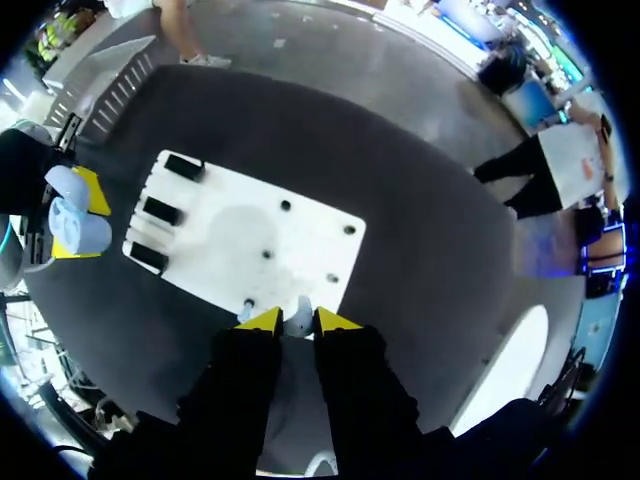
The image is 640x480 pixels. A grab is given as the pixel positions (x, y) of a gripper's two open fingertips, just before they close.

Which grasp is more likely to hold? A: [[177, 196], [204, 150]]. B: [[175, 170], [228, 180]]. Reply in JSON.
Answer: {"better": "A", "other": "finger_hits_object"}

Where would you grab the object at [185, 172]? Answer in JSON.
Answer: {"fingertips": [[182, 187], [195, 157]]}

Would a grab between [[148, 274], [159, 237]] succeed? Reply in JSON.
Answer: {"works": true}

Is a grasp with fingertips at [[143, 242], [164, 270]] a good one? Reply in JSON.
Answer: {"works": false, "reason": "finger_hits_object"}

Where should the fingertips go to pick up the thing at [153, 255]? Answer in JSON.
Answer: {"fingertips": [[150, 271], [158, 241]]}

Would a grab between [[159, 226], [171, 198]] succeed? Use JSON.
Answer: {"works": true}

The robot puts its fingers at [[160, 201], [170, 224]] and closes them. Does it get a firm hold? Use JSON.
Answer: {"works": false, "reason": "too_narrow"}

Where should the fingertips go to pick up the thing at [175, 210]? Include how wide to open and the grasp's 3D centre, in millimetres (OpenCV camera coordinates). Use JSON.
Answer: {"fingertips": [[159, 227], [171, 196]], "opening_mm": 42, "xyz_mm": [-178, -26, 222]}

